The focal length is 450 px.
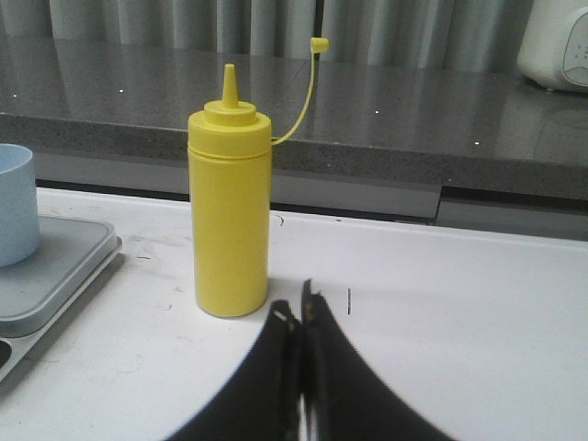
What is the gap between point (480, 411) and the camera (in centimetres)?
31.1

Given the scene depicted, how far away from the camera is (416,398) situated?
31.8 cm

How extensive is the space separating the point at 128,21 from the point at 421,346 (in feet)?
3.437

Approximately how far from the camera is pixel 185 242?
48.9 centimetres

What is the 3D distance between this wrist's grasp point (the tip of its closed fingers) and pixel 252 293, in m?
0.266

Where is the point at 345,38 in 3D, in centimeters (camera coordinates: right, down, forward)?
(12.9, -40.5, 107.2)

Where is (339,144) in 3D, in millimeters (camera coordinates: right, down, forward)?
(55, -74, 513)

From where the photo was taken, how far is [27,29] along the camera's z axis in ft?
3.720

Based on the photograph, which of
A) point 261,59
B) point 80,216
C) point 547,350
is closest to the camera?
point 547,350

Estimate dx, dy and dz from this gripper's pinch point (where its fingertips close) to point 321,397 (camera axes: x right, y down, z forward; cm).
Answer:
(0.2, -0.2, -4.5)

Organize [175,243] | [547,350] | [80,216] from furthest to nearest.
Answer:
[80,216] → [175,243] → [547,350]

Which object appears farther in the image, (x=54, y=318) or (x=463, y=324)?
(x=463, y=324)

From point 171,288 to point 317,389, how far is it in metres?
0.360

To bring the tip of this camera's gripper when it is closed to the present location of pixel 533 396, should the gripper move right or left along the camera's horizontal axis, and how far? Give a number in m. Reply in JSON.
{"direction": "right", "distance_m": 0.169}

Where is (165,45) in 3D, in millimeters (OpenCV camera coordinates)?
(-316, -413, 1145)

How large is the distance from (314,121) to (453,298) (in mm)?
282

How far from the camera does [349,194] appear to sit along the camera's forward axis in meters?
0.553

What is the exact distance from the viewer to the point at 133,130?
53.3 centimetres

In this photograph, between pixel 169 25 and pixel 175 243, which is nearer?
pixel 175 243

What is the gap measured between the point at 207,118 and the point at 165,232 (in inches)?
8.59

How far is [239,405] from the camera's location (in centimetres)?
6.9

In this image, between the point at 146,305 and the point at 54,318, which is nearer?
the point at 54,318

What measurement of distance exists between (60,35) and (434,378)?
1169 millimetres

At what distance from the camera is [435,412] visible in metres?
0.308

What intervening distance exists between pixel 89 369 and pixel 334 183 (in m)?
0.330

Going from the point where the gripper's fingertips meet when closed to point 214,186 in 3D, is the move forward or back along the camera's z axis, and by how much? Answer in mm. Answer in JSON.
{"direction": "forward", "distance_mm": 209}

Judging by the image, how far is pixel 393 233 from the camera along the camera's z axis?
52.9 cm
